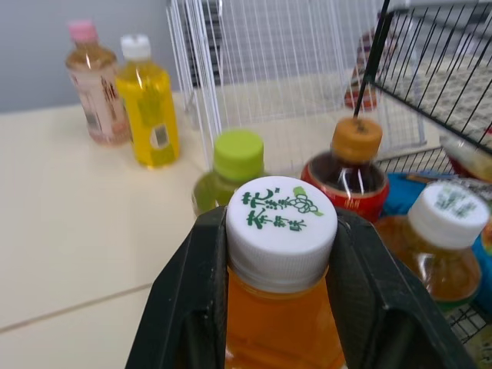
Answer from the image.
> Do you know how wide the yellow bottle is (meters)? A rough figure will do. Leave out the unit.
0.05
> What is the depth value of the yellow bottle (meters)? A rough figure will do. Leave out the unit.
0.34
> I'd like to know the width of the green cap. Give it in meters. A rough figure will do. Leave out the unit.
0.03
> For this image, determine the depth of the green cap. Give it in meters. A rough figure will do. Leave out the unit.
0.17
